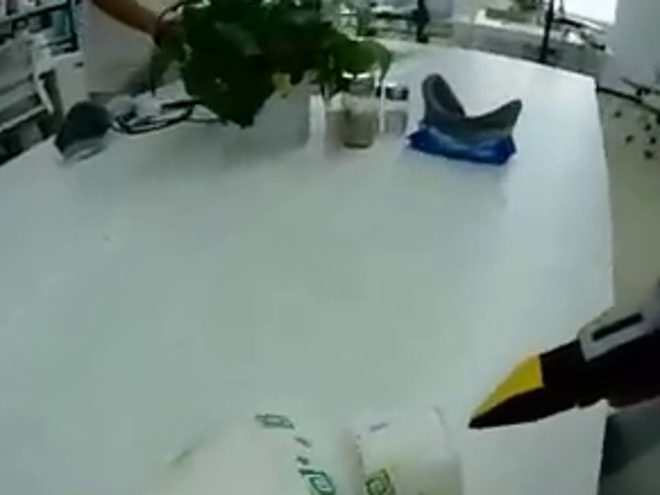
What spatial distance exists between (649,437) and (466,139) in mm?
551

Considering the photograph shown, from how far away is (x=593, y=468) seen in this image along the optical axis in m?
0.294

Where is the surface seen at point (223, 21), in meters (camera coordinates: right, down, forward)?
(-0.157, -0.342, 0.650)

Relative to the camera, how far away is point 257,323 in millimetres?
439

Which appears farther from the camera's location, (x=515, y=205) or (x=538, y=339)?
(x=515, y=205)

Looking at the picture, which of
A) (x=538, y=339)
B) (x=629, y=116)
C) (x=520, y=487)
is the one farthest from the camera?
(x=629, y=116)

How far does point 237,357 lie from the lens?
404mm

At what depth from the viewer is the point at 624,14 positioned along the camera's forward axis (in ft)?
12.213

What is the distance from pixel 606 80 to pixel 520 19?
4.853 feet

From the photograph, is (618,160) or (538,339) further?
(618,160)

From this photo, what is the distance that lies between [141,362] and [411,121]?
27.82 inches

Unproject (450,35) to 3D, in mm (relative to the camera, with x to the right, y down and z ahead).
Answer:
(839, -1583, 3200)

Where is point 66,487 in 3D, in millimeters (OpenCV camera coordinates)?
(-204, 170, 291)

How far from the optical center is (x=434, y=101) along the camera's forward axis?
0.762m

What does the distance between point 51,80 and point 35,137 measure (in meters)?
0.366

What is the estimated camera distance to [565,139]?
35.46 inches

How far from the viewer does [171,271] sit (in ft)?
1.692

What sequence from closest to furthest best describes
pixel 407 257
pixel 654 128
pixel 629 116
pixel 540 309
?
pixel 540 309 < pixel 407 257 < pixel 654 128 < pixel 629 116

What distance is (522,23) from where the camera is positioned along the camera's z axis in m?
3.278

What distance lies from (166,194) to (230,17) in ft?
0.947

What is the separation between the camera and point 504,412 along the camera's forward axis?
0.218 metres

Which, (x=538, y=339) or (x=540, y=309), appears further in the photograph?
(x=540, y=309)

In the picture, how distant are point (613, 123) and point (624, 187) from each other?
1566 millimetres
